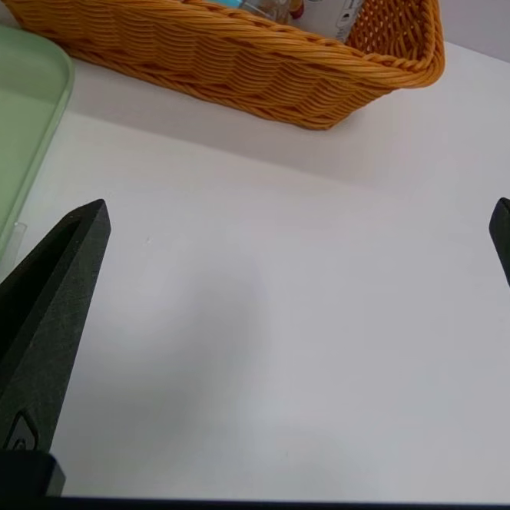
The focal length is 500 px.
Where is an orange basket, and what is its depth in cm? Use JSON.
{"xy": [191, 44], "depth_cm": 28.7}
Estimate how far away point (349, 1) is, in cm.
31.7
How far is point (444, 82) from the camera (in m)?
0.434
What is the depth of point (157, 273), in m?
0.266
